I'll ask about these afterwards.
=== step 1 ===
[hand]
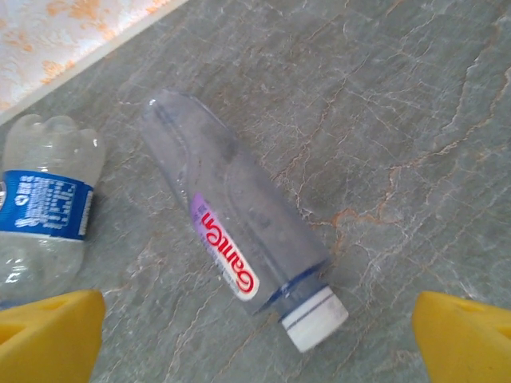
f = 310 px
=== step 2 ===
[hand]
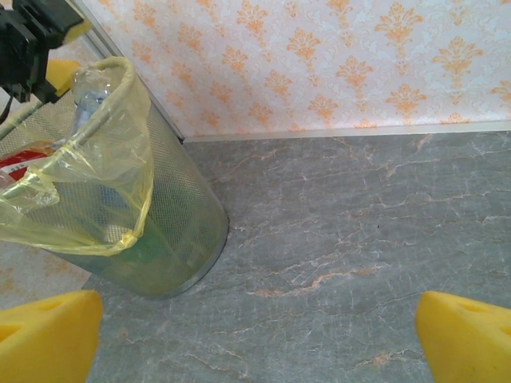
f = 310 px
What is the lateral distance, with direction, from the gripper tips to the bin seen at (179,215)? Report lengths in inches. left 3.9
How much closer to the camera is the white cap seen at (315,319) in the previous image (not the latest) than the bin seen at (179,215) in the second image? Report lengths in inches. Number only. 9.7
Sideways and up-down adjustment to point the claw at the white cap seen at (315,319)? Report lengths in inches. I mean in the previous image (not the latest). right 1.1, down 2.0
